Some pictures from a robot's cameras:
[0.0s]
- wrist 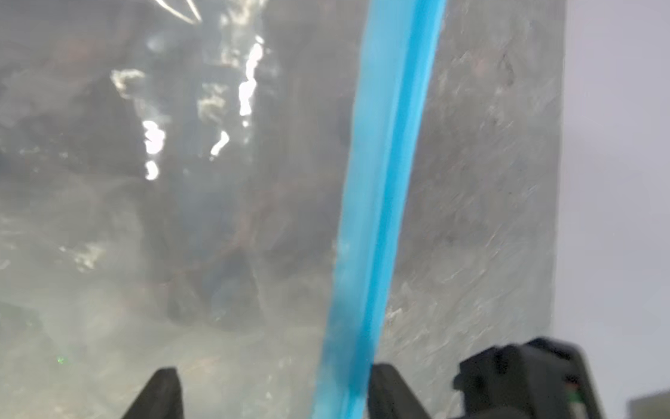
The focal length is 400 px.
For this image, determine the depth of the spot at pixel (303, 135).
It's 241 mm away.
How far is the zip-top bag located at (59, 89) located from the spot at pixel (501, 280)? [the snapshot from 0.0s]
That's roughly 492 mm.
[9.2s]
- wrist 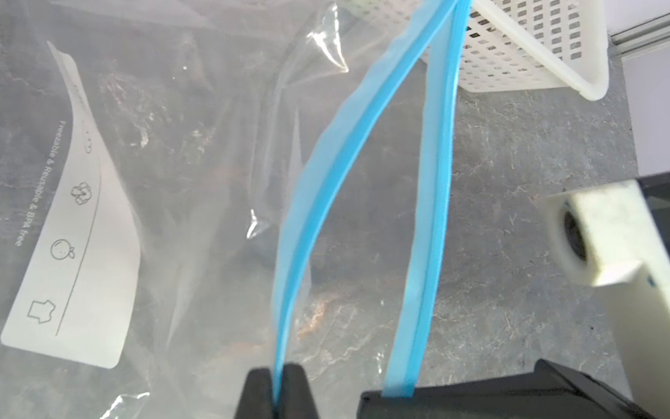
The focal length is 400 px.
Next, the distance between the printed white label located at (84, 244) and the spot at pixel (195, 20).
Around 152 mm, point to point.
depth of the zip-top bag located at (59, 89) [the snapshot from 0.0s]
The zip-top bag located at (59, 89) sits about 136 mm away.
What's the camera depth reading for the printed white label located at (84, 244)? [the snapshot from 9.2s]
197 mm.
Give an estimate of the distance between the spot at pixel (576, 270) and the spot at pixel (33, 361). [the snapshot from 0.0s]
I get 747 mm.
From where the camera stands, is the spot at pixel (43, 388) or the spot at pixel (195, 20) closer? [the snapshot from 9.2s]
Looks like the spot at pixel (43, 388).
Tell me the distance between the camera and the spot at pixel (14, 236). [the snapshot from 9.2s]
Approximately 177 mm.
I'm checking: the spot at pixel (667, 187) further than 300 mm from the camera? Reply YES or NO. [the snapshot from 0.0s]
YES.
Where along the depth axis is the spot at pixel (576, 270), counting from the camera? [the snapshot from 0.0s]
715 mm from the camera.
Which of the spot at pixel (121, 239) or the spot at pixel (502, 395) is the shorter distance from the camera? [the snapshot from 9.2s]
The spot at pixel (502, 395) is in front.
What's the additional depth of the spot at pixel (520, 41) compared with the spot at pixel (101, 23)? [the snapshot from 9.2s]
Looks like 86 mm.
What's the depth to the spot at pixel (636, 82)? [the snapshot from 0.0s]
It's 651 mm away.
